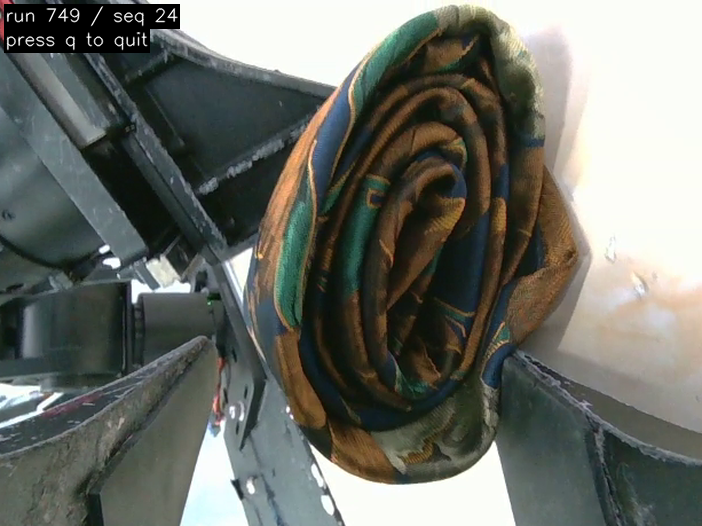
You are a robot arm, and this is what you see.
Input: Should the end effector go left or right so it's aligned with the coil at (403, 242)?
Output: Right
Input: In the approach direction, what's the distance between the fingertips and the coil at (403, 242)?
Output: Roughly 0.6 centimetres
